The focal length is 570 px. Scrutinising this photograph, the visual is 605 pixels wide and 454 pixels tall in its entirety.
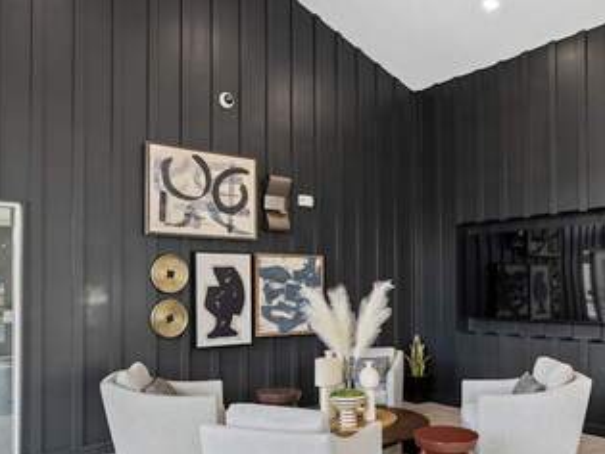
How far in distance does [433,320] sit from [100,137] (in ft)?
14.0

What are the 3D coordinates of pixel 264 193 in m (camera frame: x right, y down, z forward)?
(-0.38, -0.32, 5.78)

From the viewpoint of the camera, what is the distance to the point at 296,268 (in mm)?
5923

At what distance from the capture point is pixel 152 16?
525cm

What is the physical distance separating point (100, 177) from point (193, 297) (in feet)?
4.29

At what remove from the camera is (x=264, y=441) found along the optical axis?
2.62 meters

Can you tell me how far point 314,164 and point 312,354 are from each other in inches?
80.5

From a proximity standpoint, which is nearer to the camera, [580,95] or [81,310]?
[81,310]

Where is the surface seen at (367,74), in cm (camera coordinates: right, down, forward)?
(77, -177, 685)

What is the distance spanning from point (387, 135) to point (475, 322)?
95.7 inches

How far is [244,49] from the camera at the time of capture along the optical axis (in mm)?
5817

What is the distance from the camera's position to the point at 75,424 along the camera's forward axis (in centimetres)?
456

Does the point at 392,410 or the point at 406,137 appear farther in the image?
the point at 406,137

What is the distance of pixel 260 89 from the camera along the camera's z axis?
588 centimetres

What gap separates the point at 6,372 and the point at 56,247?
1050 millimetres

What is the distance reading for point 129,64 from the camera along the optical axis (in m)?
5.09

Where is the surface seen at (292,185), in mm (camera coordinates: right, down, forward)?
(-98, -417, 6053)

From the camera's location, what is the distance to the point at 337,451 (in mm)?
2581

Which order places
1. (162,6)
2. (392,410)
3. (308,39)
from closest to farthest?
(392,410)
(162,6)
(308,39)

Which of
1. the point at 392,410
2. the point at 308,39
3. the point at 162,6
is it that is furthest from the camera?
the point at 308,39

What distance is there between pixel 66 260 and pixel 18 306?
503 mm

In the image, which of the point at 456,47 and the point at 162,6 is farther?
the point at 456,47

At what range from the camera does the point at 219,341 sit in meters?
5.33
